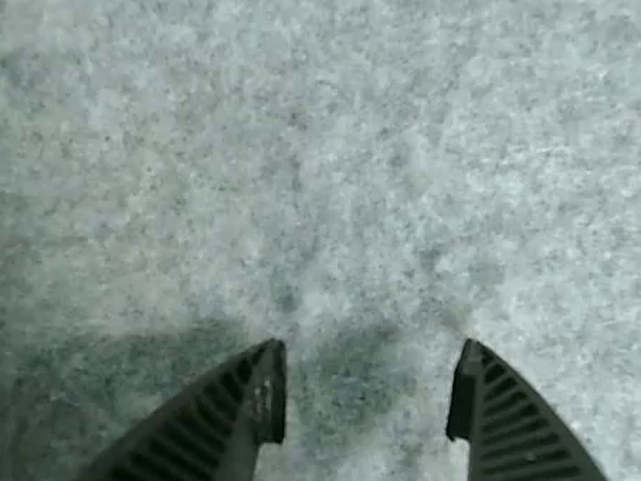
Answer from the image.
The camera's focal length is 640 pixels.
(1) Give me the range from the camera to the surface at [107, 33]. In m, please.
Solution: Approximately 0.156 m.
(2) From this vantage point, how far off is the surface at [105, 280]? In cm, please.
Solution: 14.4 cm from the camera.
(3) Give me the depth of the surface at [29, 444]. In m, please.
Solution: I'd say 0.135 m.
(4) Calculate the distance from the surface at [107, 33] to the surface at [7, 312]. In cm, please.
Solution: My estimate is 6.9 cm.
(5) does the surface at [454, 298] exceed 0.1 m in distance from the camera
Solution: Yes
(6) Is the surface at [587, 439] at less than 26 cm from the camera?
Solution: Yes
